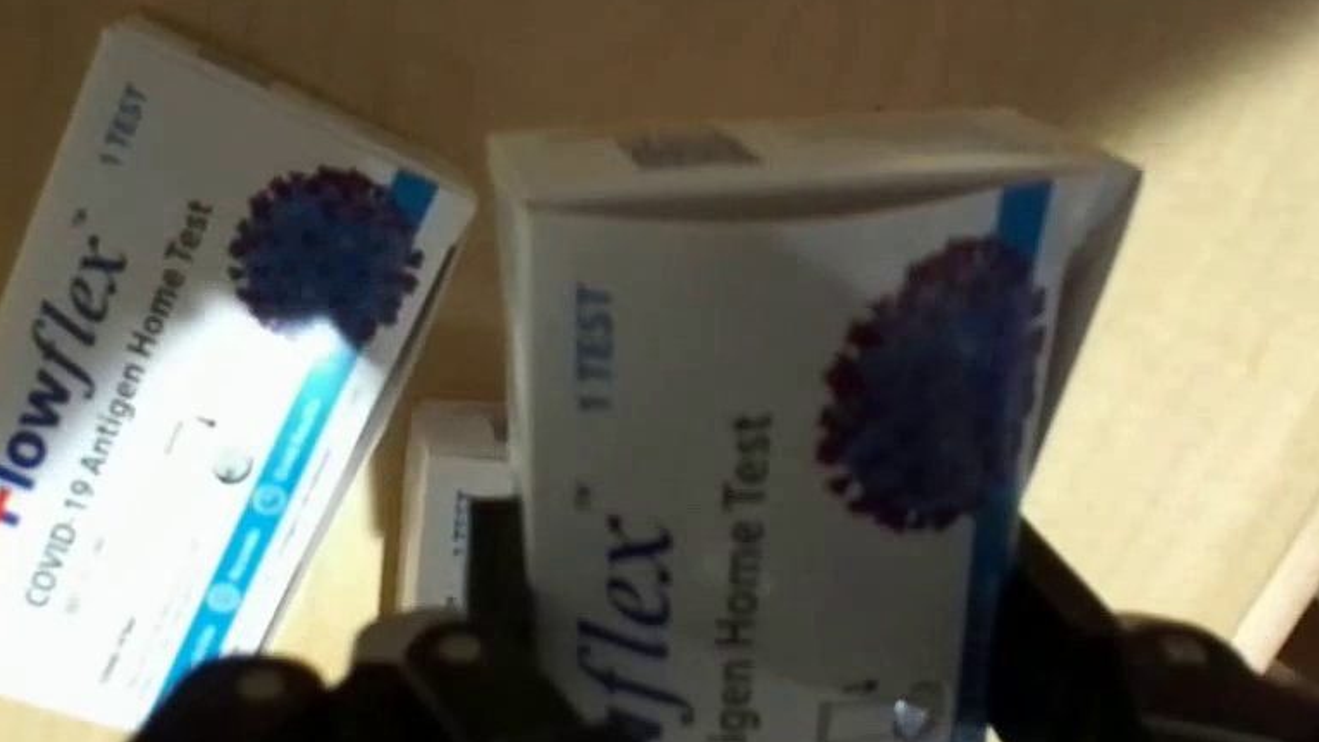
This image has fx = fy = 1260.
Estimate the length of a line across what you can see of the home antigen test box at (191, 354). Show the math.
True size ~ 12.2 cm
Endpoints: (46, 706), (298, 97)
Size in the image = sqrt((298 - 46)**2 + (706 - 97)**2) = 659 px
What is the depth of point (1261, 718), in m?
0.116
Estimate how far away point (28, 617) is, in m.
0.230
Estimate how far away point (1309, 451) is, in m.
0.289
